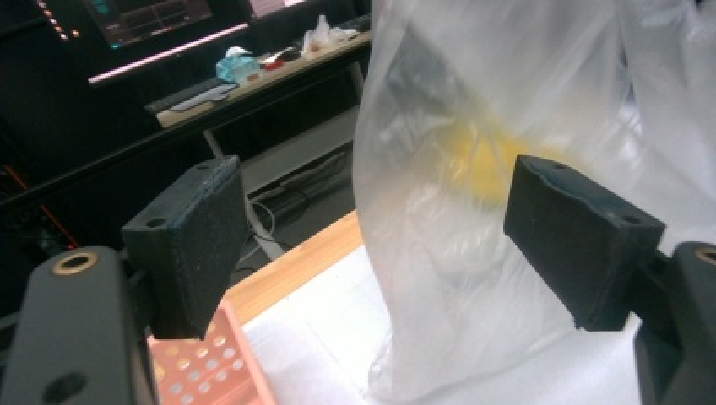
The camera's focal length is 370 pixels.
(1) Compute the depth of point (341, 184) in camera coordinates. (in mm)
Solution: 2016
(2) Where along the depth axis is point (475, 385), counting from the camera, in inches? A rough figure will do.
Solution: 10
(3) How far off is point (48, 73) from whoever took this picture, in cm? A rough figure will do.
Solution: 138
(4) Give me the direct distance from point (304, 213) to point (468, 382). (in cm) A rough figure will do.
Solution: 165
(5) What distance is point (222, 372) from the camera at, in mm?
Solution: 301
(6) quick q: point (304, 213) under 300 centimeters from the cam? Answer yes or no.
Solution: Yes
